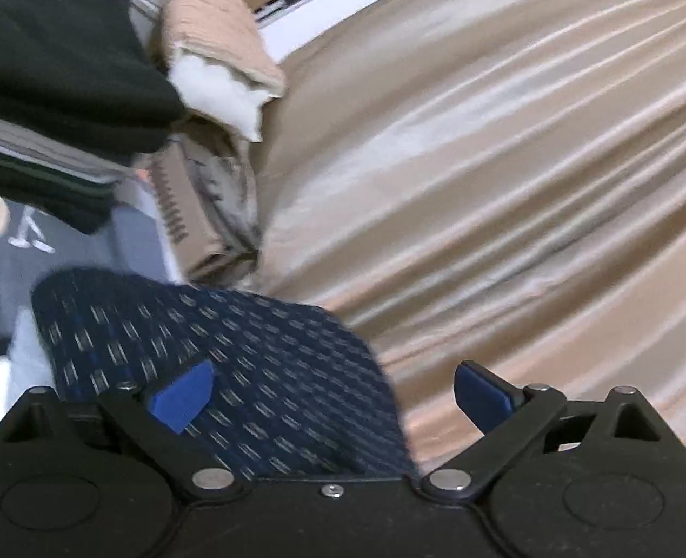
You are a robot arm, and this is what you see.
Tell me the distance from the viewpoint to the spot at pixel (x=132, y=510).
4.9 cm
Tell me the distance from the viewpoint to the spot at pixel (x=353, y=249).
100.2 cm
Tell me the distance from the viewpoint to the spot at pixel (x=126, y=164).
32.7 cm
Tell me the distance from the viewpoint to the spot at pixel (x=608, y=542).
4.0 cm
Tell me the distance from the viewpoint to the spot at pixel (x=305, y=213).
103.7 cm
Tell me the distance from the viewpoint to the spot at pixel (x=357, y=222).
100.3 cm
